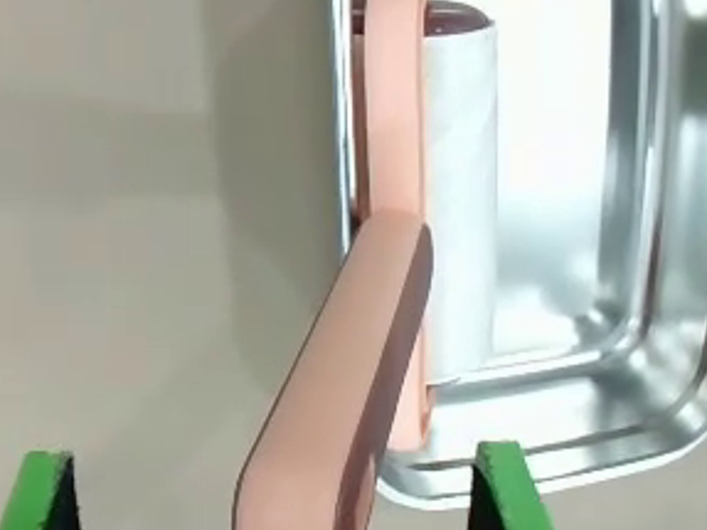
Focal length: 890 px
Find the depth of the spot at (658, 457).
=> ~0.274 metres
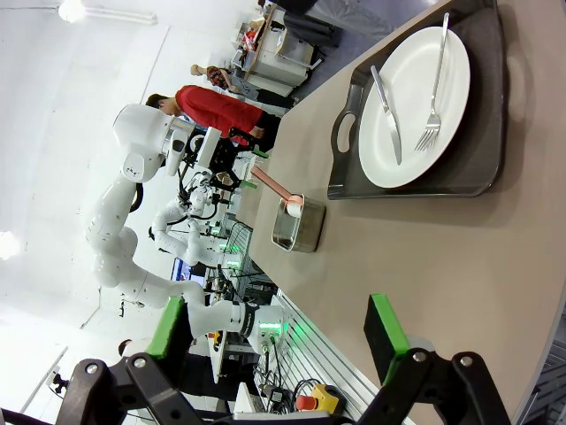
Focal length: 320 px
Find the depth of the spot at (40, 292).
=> ~4.265 metres
